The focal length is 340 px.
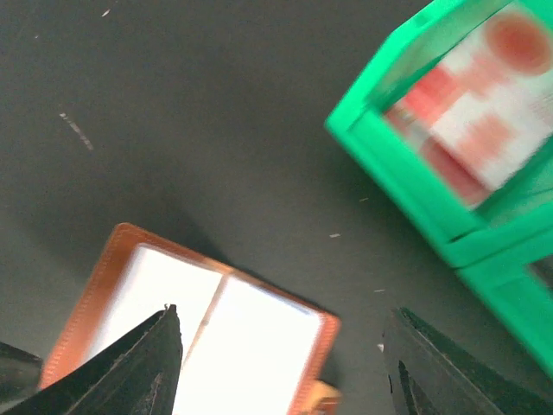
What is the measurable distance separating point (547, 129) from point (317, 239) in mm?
166

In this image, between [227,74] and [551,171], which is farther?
[227,74]

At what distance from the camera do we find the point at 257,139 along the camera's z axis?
0.249 m

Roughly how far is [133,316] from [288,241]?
0.390ft

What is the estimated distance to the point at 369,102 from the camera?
8.02 inches

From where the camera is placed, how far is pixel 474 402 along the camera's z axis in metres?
0.052

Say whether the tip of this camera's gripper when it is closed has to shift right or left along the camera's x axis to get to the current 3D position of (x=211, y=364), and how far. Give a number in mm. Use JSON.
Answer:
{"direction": "left", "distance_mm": 43}

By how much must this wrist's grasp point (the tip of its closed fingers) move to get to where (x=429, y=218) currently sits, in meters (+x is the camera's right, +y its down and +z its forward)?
(0.090, -0.028, 0.104)

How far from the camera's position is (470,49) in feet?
0.752

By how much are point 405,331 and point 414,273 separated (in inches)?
6.38

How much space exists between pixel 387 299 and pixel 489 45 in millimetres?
187

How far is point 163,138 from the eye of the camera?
0.838ft

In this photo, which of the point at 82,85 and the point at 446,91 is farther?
the point at 82,85

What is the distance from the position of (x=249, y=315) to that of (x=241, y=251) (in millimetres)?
44

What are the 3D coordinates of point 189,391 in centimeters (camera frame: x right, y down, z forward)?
(-5.4, 11.9, 21.9)

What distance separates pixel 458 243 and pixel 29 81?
33.8 centimetres

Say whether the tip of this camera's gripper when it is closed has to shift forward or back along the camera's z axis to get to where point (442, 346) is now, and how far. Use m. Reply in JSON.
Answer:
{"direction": "back", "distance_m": 0.029}

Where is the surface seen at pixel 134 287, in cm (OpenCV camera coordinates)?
(-9.7, 5.5, 23.6)

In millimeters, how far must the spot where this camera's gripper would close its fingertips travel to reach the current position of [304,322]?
130

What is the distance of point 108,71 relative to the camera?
268mm

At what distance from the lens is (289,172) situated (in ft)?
0.798

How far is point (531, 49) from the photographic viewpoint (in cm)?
22.8

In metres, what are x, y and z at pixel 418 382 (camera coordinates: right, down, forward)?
(0.033, 0.039, 0.075)

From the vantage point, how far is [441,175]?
0.222 metres
